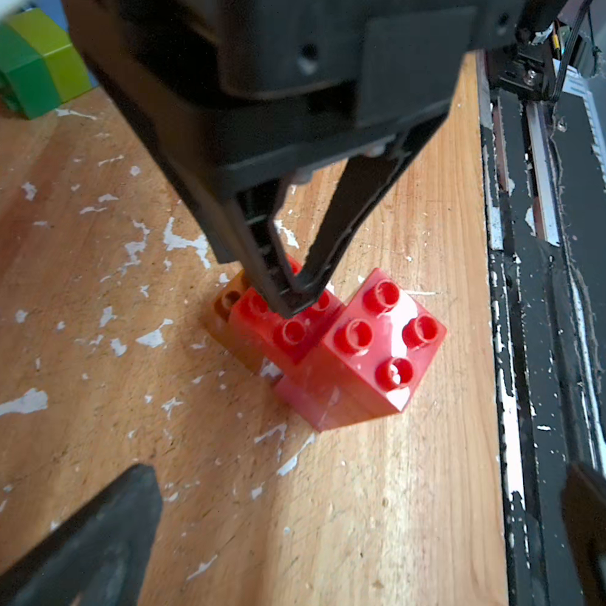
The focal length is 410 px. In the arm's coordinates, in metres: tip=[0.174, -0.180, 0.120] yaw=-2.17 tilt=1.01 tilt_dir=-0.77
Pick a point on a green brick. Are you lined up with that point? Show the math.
Green brick: pixel (17, 76)
Where the gripper would land if lowered straight down: (297, 491)
Offset right in the image ~ -0.158 m
Offset up in the image ~ 0.171 m
Image right, in the arm's axes = (cos(yaw), sin(yaw)) = (cos(-2.17), sin(-2.17)) = (-0.564, -0.826)
Image up, in the arm's axes = (-sin(yaw), cos(yaw)) = (0.826, -0.564)
Move = offset right * image right + offset up * image up = -0.158 * (-0.564, -0.826) + 0.171 * (0.826, -0.564) = (0.230, 0.034) m
Goal = tip + move = (0.174, -0.180) + (0.230, 0.034) = (0.404, -0.146) m
Length of the move = sqrt(0.230**2 + 0.034**2) = 0.232 m
Lined up (within 0.02 m)? 0.232 >= 0.02, so no
